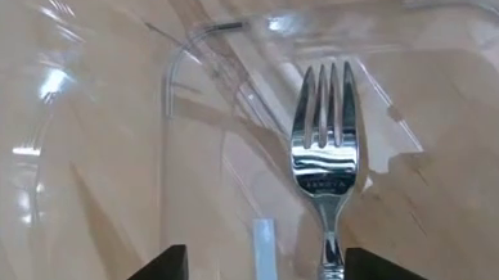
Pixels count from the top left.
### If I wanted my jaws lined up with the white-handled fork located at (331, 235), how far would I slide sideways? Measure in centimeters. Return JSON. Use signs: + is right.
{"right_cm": 2.4}

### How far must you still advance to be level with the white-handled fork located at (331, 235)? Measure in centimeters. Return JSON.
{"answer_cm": 4.6}

